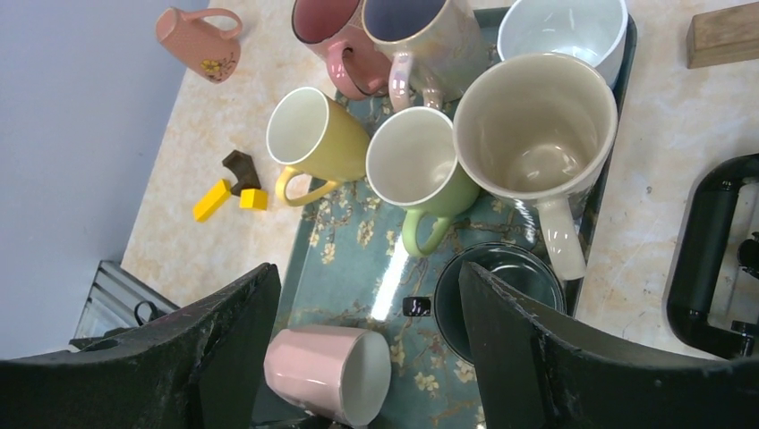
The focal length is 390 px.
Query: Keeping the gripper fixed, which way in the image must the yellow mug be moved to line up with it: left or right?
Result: right
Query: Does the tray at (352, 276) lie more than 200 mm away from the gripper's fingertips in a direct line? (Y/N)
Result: Y
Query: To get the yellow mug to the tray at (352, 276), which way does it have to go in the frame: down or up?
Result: down
